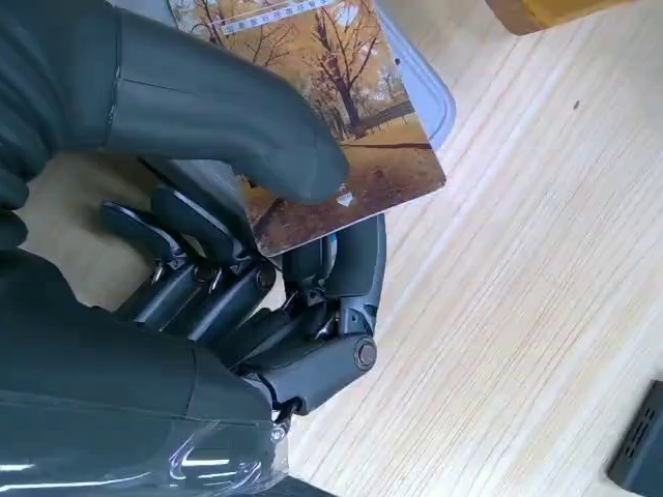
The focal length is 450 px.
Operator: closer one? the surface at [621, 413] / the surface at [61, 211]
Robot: surface at [61, 211]
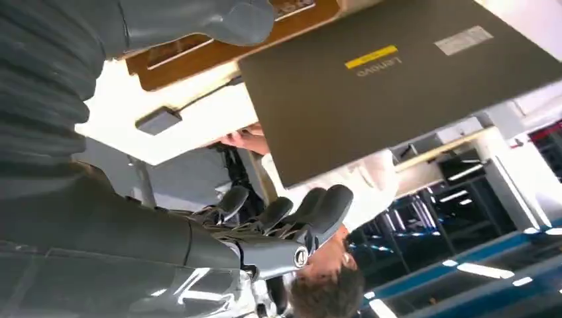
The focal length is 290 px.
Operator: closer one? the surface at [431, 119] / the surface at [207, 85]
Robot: surface at [431, 119]
